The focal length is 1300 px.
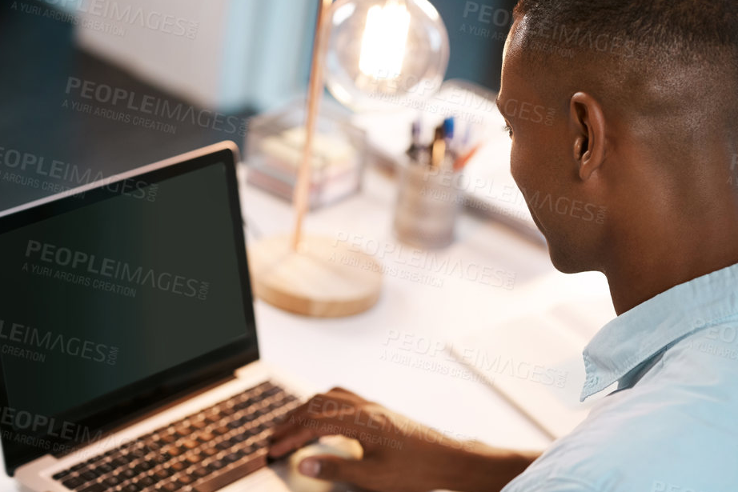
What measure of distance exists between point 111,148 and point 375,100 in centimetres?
217

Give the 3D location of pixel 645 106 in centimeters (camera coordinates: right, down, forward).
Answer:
(26, -13, 122)

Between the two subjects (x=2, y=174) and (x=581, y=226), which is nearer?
(x=581, y=226)

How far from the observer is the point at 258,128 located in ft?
7.44

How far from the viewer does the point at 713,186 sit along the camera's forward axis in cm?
125

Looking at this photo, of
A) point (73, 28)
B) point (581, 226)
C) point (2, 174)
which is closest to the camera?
point (581, 226)

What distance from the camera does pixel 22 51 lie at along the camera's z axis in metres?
4.46

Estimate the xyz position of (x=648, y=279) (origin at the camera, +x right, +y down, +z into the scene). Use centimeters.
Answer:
(28, 3, 129)

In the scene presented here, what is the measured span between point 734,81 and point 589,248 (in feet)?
0.72

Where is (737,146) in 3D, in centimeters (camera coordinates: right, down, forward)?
(36, -10, 127)

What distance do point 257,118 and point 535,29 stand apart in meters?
1.05

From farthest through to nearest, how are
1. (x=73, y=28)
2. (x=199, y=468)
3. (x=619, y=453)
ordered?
(x=73, y=28) > (x=199, y=468) > (x=619, y=453)

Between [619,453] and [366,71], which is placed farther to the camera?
[366,71]

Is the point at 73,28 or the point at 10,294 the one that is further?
the point at 73,28

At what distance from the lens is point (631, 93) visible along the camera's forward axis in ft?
4.01

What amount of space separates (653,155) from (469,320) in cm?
80

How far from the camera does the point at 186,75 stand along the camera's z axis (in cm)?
432

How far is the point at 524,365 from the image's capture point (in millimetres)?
1876

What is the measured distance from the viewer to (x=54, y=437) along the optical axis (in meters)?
1.54

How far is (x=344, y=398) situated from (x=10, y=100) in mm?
2823

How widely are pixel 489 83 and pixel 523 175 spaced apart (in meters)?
2.67

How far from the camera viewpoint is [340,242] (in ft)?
6.88

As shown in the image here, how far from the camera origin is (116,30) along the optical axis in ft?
14.6
